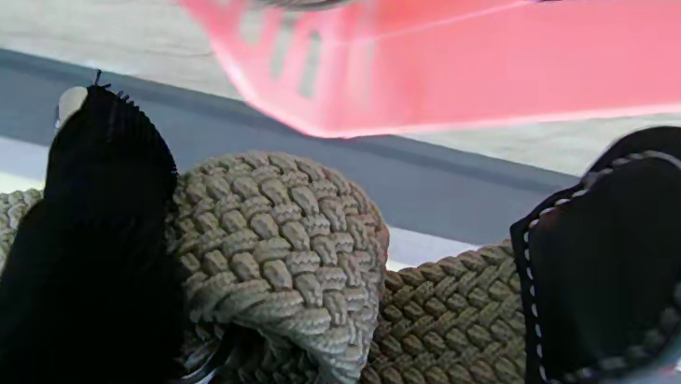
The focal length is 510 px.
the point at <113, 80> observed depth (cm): 44.4
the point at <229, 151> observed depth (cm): 44.1
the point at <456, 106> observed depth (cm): 25.5
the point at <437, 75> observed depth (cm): 26.6
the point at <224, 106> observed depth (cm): 45.3
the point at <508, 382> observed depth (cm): 10.2
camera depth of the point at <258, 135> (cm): 44.9
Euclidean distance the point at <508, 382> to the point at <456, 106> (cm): 17.3
